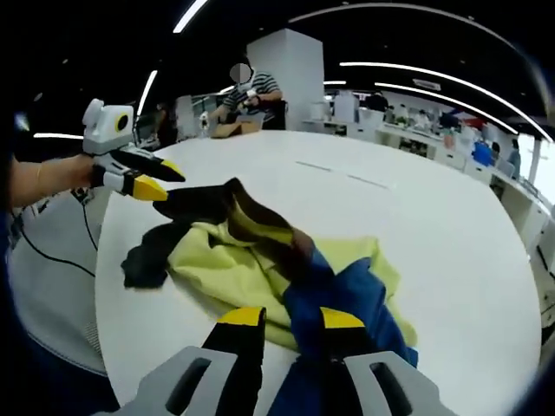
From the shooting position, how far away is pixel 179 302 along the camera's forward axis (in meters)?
0.155

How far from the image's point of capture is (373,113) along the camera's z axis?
1822 mm

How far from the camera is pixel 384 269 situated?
17.1 cm

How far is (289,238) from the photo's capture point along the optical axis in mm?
152

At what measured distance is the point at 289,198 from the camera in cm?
33.5

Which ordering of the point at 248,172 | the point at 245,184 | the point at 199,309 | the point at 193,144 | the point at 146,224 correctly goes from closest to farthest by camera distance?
1. the point at 199,309
2. the point at 146,224
3. the point at 245,184
4. the point at 248,172
5. the point at 193,144

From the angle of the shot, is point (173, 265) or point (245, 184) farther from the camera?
point (245, 184)

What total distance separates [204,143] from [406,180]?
3.903 ft

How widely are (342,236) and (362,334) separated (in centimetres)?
17.7

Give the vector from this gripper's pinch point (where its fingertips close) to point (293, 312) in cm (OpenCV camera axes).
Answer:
(-0.6, 1.5, 0.3)

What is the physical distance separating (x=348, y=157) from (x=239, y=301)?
0.588 metres

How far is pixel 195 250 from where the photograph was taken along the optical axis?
175 millimetres

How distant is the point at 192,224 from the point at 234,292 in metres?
0.113

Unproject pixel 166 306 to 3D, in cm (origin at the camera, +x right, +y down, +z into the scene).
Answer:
(-12.8, 8.9, 14.9)

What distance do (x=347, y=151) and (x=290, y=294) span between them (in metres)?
0.664

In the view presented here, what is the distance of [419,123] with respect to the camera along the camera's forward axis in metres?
3.793

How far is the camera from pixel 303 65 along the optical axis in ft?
7.175

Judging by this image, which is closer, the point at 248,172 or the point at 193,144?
the point at 248,172

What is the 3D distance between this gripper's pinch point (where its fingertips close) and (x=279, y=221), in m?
0.066

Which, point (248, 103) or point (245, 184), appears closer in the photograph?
point (245, 184)

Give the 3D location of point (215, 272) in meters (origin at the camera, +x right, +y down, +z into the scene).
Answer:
(-0.068, 0.049, 0.163)

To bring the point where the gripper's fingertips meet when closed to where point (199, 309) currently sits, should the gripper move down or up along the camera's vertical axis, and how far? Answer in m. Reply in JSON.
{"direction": "down", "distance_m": 0.031}

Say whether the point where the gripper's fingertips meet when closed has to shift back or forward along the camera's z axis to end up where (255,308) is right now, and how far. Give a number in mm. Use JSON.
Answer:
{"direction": "back", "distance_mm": 26}

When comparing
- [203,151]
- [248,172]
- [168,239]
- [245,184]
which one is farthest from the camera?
[203,151]

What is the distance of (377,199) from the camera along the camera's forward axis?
0.326 m

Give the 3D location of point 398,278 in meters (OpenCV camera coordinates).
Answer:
(0.111, 0.056, 0.152)

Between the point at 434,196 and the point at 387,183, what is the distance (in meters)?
0.132
